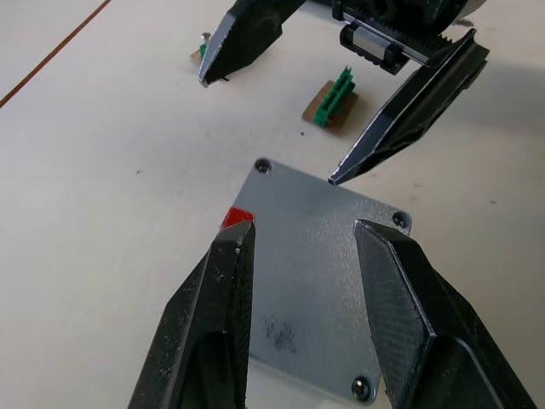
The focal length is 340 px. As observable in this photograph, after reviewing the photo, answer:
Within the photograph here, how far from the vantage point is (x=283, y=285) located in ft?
0.403

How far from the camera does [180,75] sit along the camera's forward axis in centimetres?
24.1

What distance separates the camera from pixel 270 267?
0.411 feet

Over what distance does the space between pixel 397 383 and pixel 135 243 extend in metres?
0.151

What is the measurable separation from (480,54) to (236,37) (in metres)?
0.098

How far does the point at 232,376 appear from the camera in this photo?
6.2 centimetres

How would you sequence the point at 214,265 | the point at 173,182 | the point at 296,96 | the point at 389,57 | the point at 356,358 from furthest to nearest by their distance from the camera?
the point at 296,96
the point at 173,182
the point at 389,57
the point at 356,358
the point at 214,265

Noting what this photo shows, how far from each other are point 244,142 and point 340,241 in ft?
0.370

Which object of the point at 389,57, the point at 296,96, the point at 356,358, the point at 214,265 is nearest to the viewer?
the point at 214,265

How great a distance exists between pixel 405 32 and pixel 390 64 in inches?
0.50

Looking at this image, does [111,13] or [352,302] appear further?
[111,13]

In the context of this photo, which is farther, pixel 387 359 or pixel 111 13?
pixel 111 13

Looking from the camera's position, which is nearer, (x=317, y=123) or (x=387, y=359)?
(x=387, y=359)

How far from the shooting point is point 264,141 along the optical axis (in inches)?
8.76

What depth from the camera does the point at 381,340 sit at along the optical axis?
0.077 meters

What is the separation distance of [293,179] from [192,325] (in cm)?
9.4

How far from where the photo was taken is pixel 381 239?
0.079 m

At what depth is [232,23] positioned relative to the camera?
0.139 m

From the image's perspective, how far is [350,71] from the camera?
23.8 centimetres

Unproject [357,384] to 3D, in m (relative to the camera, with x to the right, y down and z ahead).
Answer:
(0.028, 0.060, 0.110)

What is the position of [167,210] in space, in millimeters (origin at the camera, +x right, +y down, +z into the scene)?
(-60, 4, 191)

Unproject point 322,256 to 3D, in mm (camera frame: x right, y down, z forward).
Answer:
(19, 20, 129)

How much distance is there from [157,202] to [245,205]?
0.079m
